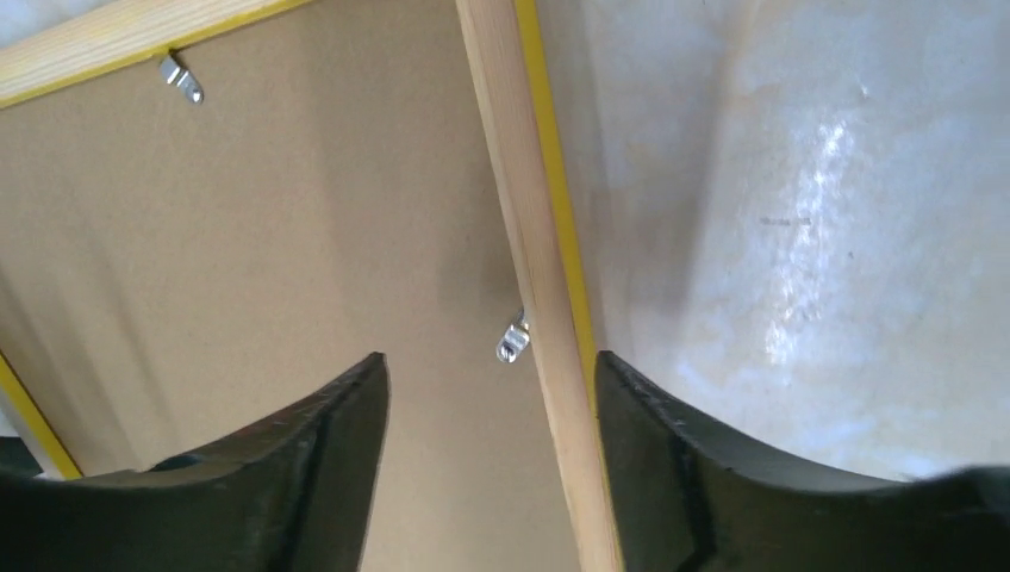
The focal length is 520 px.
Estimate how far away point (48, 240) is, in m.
0.236
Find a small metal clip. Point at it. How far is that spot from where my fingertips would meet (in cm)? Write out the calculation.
Where the fingertips would meet: at (491, 360), depth ≈ 14.9 cm
Small metal clip: at (176, 76), depth ≈ 17.8 cm
Forward = object depth − fingertip depth = 17.8 − 14.9 = 2.9 cm
Right of the fingertips ≈ -11.1 cm
Down from the fingertips ≈ -9.5 cm
Straight-line distance = √(forward² + right² + down²) = √(2.9² + (-11.1)² + (-9.5)²) = 14.9 cm
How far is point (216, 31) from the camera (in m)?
0.163
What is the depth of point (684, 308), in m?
0.160
